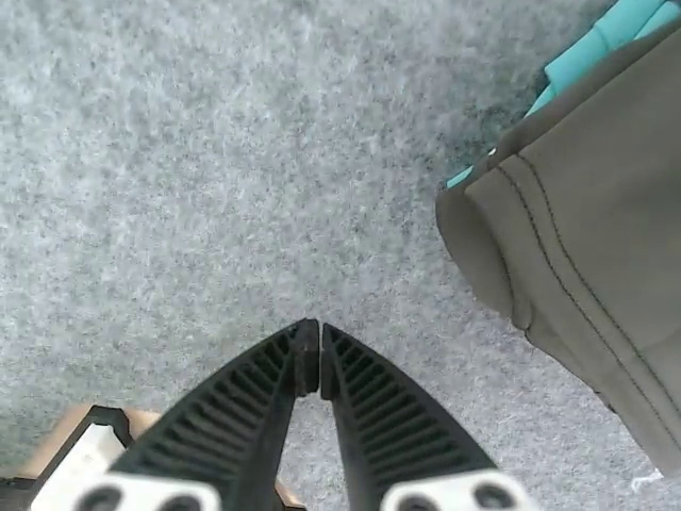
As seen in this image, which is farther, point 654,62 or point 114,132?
point 114,132

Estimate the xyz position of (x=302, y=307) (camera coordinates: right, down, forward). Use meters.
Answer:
(-0.021, 0.022, 0.207)

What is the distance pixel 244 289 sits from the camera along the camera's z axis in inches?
8.00

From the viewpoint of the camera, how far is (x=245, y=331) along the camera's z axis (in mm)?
210

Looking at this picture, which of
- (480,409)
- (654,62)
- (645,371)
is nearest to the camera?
(654,62)

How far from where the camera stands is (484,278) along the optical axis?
0.176 meters

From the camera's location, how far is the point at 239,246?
19.6 cm

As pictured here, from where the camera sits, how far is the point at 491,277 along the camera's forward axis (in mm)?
174

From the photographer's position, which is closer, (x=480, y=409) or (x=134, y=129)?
(x=134, y=129)

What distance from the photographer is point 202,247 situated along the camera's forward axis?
196mm

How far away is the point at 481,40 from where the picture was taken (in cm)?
17.0

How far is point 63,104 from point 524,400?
230 millimetres

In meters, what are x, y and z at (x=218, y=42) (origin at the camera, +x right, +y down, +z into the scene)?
(-0.046, -0.075, 0.168)

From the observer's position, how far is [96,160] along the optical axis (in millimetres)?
182

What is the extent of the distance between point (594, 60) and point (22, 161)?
0.685 ft

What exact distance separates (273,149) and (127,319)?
0.098 meters

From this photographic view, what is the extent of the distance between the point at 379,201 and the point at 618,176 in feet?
0.273

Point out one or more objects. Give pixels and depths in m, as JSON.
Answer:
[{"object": "folded teal shirt", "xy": [628, 21], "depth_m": 0.158}, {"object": "folded dark brown shirt", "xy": [596, 224], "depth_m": 0.149}]
